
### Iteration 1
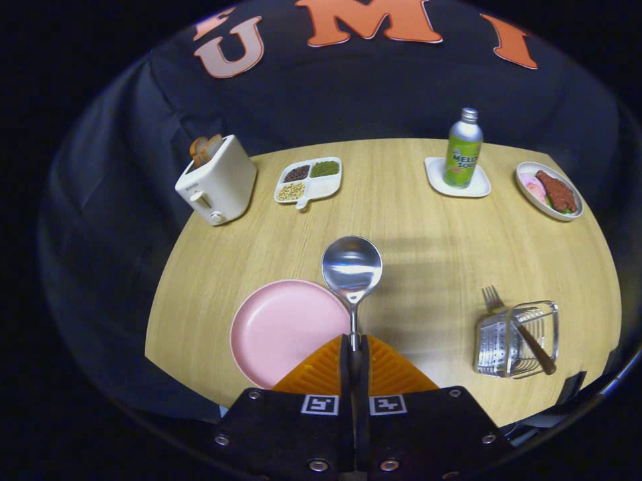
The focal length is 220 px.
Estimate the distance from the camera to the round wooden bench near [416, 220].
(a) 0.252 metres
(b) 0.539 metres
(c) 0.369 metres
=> c
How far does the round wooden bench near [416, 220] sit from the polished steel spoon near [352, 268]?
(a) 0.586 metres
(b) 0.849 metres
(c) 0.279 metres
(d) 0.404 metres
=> c
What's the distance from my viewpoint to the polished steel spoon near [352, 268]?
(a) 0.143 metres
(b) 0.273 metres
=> a
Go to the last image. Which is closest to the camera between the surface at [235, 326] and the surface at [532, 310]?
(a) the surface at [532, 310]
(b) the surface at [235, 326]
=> a
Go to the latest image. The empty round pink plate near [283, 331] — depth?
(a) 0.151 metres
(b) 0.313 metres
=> b

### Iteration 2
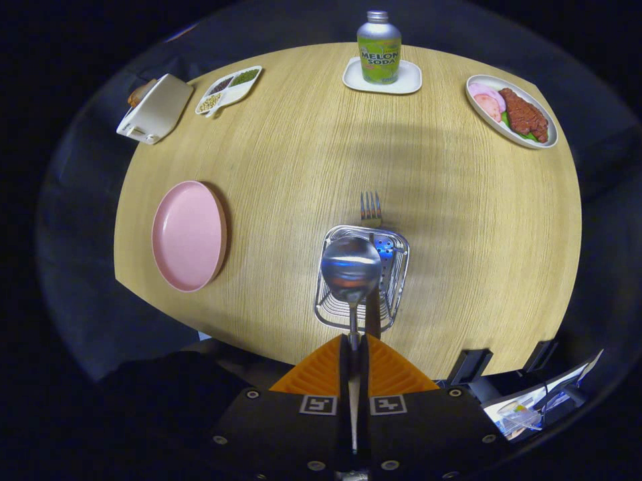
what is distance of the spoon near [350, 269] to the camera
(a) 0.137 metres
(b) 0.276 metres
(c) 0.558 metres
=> a

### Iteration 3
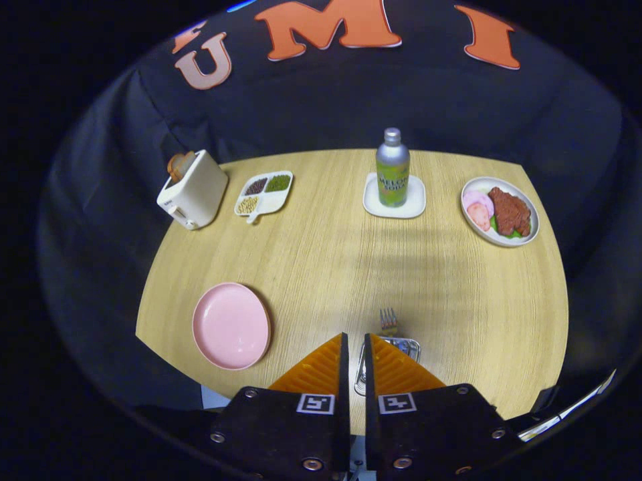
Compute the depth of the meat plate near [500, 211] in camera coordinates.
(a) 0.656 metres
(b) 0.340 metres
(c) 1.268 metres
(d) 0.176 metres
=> b
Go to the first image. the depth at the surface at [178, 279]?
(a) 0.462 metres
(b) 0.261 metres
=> a
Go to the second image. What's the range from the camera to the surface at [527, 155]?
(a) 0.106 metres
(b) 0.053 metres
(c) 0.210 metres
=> c
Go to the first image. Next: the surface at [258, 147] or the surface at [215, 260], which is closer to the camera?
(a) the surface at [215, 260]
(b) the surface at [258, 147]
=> a
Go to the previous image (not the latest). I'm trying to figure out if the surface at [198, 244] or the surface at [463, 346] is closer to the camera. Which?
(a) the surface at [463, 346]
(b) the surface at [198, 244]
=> a
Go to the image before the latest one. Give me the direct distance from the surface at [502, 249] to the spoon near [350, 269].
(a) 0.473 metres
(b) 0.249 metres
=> b
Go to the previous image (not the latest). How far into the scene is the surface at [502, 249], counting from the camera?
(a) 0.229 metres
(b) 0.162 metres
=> a
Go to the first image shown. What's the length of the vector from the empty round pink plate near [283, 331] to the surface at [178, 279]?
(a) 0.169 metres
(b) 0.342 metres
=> b
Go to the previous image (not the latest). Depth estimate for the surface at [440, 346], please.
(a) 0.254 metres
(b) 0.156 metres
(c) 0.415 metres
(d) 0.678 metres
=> a
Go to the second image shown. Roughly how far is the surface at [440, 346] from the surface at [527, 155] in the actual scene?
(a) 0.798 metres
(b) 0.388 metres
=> b
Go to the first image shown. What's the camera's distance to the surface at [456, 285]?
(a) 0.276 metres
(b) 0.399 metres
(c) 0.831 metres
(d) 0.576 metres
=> a
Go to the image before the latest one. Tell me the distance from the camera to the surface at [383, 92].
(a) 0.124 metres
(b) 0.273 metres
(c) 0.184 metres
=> b
